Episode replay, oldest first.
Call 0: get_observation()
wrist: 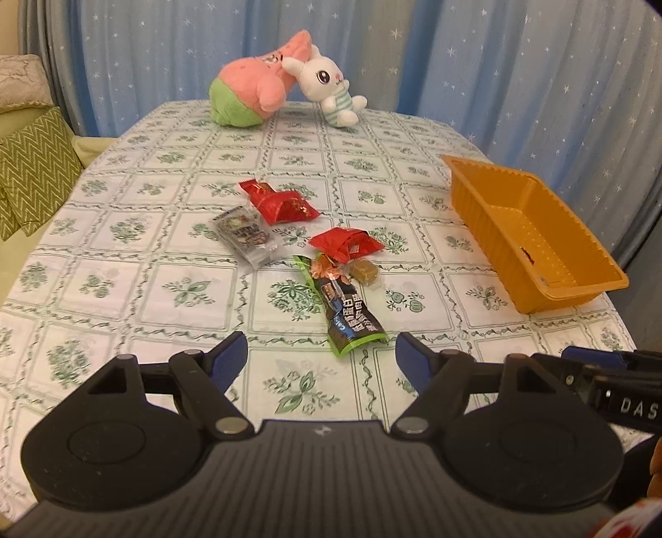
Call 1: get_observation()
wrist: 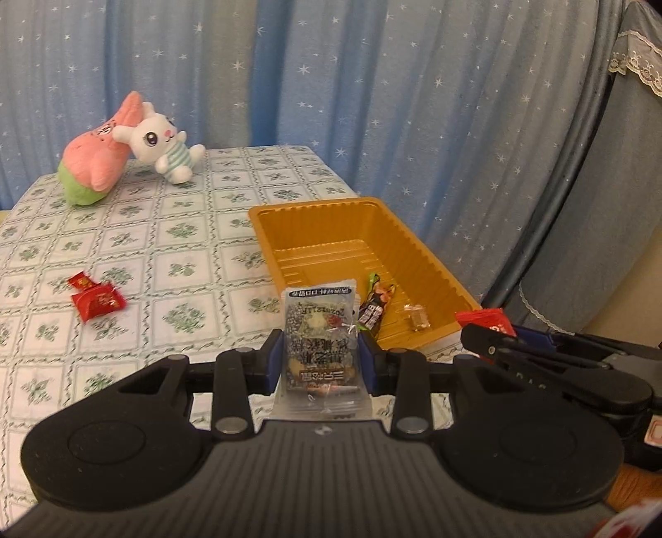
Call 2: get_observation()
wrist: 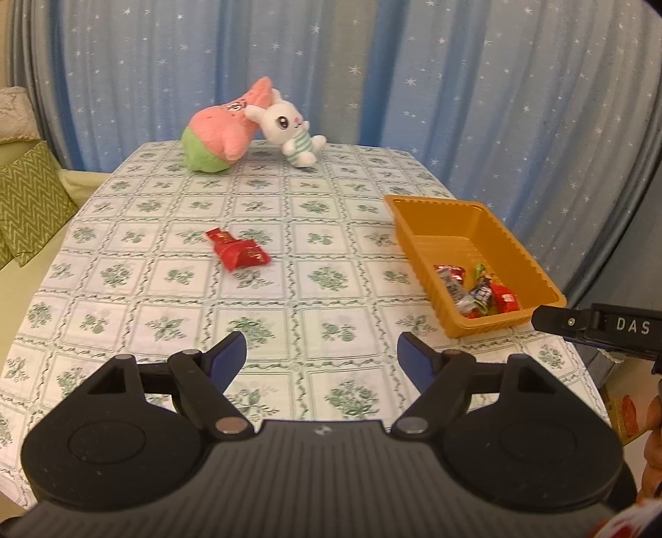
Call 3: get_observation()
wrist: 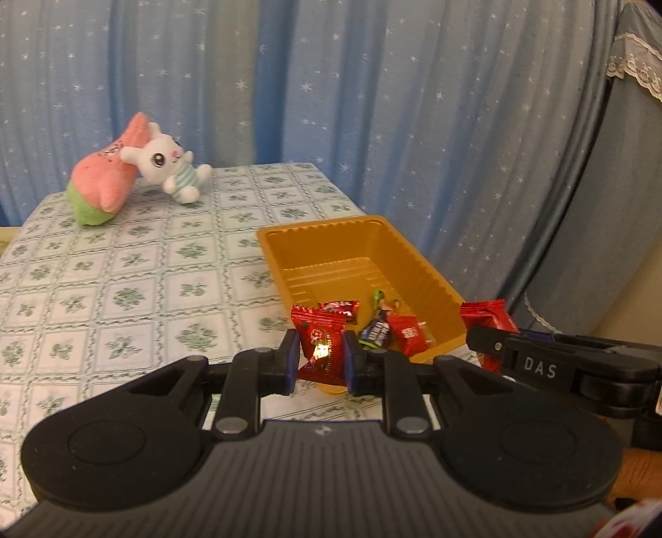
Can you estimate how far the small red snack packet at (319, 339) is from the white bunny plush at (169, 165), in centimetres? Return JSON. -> {"result_cm": 53.4}
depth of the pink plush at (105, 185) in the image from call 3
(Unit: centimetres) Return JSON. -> {"result_cm": 44.1}
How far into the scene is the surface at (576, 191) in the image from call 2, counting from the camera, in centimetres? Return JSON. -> {"result_cm": 88.3}
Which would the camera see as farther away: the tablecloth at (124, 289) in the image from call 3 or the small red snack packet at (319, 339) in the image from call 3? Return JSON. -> {"result": "tablecloth"}
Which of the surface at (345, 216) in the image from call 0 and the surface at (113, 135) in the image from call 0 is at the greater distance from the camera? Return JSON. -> {"result": "surface at (113, 135) in the image from call 0"}
